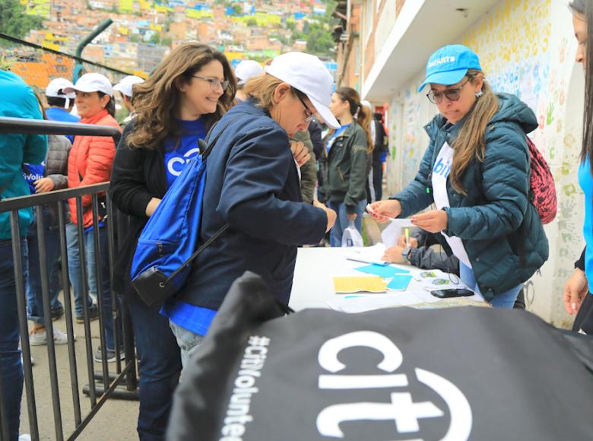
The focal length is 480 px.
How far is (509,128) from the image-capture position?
1.99 m

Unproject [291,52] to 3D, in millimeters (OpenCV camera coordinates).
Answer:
(-18, -597, 1691)

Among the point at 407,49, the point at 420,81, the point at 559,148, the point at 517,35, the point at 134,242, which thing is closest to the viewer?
the point at 134,242

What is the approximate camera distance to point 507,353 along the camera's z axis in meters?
0.60

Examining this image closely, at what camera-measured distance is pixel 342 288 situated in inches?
92.2

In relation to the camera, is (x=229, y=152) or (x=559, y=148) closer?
(x=229, y=152)

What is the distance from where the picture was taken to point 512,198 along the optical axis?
1.94 m

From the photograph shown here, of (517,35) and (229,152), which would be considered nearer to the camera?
(229,152)

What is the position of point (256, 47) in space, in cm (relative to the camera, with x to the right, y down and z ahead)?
(-380, -1647, 4525)

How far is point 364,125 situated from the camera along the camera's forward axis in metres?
5.61

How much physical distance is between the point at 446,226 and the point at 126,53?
2183cm

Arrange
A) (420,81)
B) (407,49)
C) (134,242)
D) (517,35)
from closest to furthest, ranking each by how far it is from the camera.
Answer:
(134,242) < (517,35) < (407,49) < (420,81)

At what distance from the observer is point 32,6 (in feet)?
20.0

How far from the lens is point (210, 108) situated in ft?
6.89

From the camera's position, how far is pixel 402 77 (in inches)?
500

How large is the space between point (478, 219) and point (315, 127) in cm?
301

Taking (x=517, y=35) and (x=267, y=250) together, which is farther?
(x=517, y=35)

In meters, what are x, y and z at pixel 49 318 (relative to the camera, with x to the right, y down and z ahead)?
(-0.98, 0.39, 1.88)

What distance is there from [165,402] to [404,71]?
447 inches

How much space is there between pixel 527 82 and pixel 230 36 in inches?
1832

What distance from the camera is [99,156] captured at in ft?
9.50

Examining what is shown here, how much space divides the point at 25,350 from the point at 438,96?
1.98 meters

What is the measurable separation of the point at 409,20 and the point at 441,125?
5582 mm
